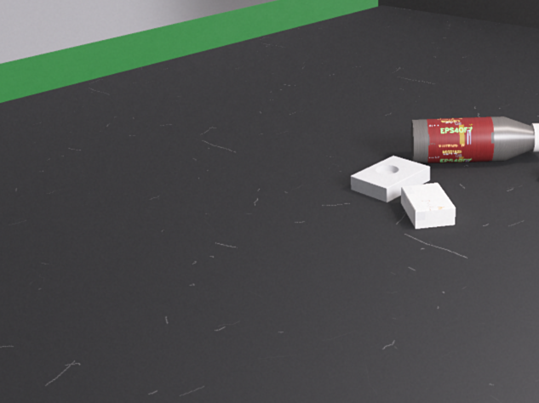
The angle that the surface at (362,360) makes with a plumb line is 90°.
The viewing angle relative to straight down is 64°.
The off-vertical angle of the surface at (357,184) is 0°.
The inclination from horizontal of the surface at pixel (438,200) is 0°.
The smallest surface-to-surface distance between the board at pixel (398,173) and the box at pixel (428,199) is 12 mm.
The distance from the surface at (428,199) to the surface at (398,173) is 71 mm.
